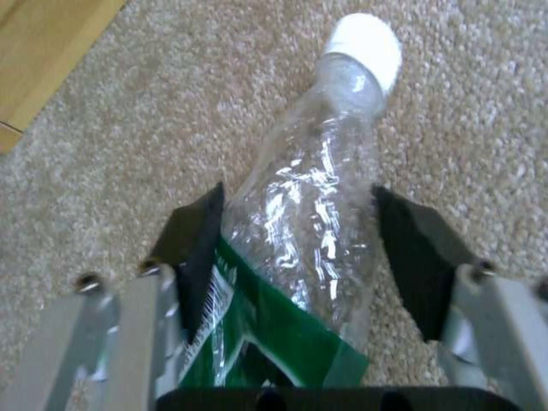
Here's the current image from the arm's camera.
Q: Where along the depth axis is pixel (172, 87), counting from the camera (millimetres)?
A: Somewhere near 202 mm.
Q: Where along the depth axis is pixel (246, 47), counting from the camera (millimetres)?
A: Somewhere near 189 mm.
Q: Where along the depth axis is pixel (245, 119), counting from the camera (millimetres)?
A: Somewhere near 179 mm.
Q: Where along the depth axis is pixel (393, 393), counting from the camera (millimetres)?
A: Somewhere near 51 mm.
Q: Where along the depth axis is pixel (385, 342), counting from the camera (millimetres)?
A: Somewhere near 135 mm.
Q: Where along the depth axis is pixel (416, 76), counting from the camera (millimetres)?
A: Somewhere near 152 mm.
